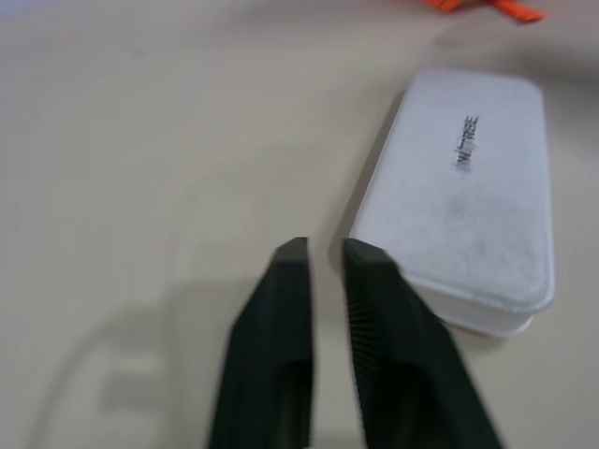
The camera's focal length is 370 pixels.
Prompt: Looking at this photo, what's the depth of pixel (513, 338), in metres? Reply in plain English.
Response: The z-distance from the camera to pixel (513, 338) is 0.143 m.

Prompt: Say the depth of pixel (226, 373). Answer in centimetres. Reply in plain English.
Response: Looking through the camera, pixel (226, 373) is about 6.2 cm away.

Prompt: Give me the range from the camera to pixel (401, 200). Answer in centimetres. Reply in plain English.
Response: From the viewpoint of this photo, pixel (401, 200) is 15.0 cm away.

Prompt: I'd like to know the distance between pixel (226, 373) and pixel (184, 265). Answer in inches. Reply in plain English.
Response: The straight-line distance between pixel (226, 373) and pixel (184, 265) is 4.7 in.

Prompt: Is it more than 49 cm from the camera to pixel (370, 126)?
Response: no

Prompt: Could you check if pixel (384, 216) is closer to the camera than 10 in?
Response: yes

